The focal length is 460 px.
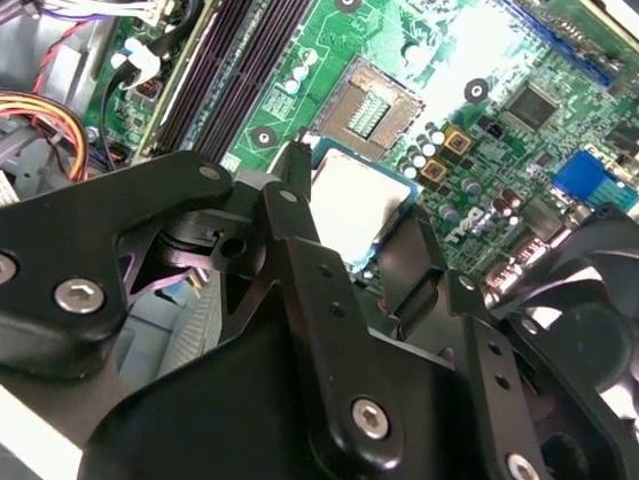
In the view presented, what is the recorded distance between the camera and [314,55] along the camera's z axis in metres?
0.205

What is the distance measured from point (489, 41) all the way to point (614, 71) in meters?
0.053

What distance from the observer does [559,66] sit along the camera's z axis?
0.690 feet

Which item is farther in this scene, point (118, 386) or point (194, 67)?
point (194, 67)

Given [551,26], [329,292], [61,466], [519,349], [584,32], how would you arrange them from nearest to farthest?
[61,466] → [329,292] → [519,349] → [584,32] → [551,26]

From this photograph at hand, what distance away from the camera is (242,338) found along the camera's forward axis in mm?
75

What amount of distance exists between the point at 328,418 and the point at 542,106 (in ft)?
0.693

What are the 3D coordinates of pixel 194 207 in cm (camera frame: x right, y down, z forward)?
(-2.7, -0.7, 9.9)

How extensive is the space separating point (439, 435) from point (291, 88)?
6.88 inches

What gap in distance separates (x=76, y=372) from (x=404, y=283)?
0.093m

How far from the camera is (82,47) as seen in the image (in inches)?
8.23

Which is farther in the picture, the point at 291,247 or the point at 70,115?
the point at 70,115

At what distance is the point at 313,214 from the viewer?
149mm

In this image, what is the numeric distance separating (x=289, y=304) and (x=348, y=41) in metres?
0.159

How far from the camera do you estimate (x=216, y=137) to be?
0.225 m

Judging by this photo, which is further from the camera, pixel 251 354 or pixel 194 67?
pixel 194 67

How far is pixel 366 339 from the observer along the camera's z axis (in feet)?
0.253

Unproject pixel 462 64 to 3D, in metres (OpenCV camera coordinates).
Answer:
(0.067, -0.082, 0.209)

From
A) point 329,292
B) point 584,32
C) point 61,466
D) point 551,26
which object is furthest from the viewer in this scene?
point 551,26

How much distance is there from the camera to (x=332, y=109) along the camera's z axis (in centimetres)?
21.9

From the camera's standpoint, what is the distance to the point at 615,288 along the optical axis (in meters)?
0.177

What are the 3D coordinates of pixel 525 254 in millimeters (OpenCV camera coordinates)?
(121, 8, 265)

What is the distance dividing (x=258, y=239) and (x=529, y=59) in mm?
172
